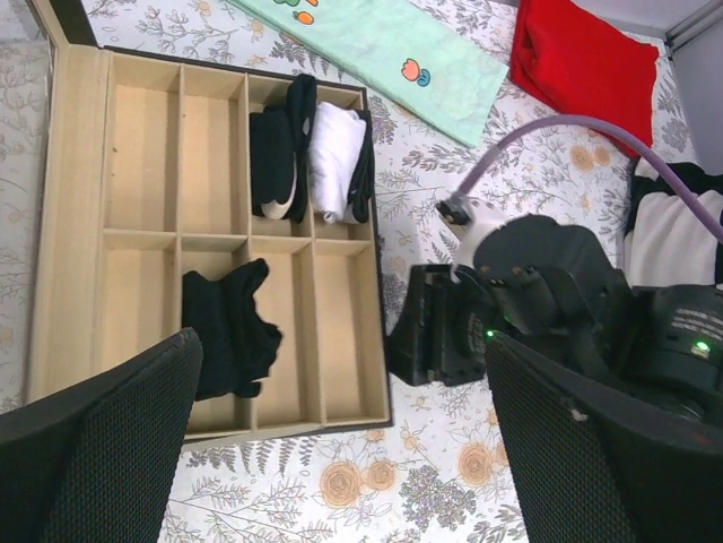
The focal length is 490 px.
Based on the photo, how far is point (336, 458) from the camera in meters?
0.447

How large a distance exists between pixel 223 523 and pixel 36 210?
0.306 m

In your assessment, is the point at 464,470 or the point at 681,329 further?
the point at 464,470

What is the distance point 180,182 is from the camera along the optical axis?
42.7 cm

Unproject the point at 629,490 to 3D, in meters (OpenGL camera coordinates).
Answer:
(0.041, -0.033, -0.074)

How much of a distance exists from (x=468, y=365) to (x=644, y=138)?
0.519m

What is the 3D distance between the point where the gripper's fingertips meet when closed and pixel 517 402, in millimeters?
54

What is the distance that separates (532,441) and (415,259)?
422mm

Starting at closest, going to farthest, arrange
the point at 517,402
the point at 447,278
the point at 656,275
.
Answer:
the point at 517,402, the point at 447,278, the point at 656,275

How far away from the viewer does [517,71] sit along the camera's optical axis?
651mm

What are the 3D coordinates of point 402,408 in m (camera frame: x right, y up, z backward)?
(0.041, -0.136, -0.483)

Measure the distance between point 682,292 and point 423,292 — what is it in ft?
0.566

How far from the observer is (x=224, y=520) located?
0.399m

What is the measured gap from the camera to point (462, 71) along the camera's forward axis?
0.617 metres

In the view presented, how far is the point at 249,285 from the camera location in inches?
15.25

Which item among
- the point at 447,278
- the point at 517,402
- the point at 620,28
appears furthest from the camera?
the point at 620,28

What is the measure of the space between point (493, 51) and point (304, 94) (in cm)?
34.2

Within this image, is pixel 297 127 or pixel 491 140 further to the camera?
pixel 491 140

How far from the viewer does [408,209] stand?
0.543 m

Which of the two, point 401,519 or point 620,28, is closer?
point 401,519

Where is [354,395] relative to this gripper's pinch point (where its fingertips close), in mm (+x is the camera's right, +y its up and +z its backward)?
(-2, -96, -308)

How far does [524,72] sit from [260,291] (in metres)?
0.465

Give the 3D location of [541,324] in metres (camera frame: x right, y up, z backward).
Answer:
(0.110, -0.032, -0.298)

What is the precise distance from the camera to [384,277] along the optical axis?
0.512 metres

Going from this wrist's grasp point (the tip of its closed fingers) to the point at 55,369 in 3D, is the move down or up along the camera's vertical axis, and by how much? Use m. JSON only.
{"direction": "down", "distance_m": 0.049}

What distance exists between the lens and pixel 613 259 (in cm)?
64.4

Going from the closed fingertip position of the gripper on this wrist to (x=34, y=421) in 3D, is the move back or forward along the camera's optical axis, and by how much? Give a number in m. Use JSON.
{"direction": "back", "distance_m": 0.071}
